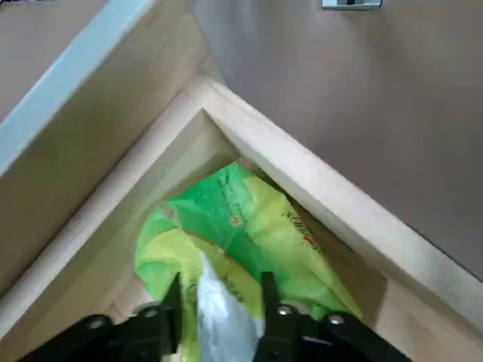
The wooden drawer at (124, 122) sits 0.14 m from the camera.
